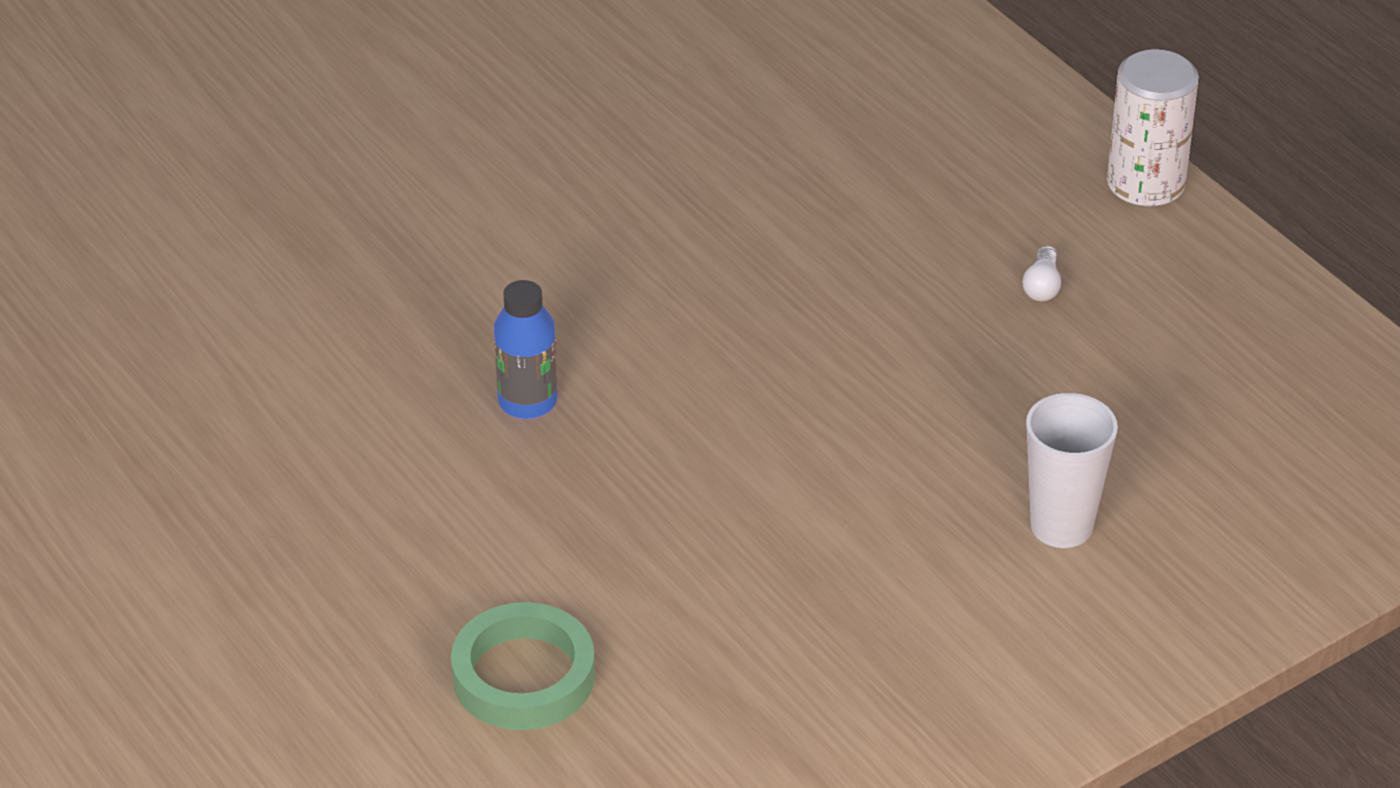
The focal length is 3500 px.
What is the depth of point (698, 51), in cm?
310.3
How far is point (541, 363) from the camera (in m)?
2.724
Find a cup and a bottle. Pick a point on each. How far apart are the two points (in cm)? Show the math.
Cup: pixel (1067, 465), depth: about 258.3 cm
Bottle: pixel (525, 353), depth: about 271.1 cm
Gap across the image: about 41.5 cm
Depth gap = 271.1 - 258.3 = 12.8 cm
Total distance = sqrt(gap across the image^2 + depth gap^2) = sqrt(41.5^2 + 12.8^2) = 43.4 cm
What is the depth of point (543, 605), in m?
2.579
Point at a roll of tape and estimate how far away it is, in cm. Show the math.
Location: (523, 704)
Edge pixels: (452, 670), (593, 662)
Size in the image = sqrt((593 - 452)^2 + (670 - 662)^2) = 141 px
True size: about 10.3 cm
Distance from the camera = focal length * true size / size in the image = 3500 * 10.3 / 141 = 255.7 cm
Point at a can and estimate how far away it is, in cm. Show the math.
Location: (1152, 127)
Edge pixels: (1144, 206), (1160, 50)
Size in the image = sqrt((1160 - 1144)^2 + (206 - 50)^2) = 157 px
True size: about 13.3 cm
Distance from the camera = focal length * true size / size in the image = 3500 * 13.3 / 157 = 296.5 cm
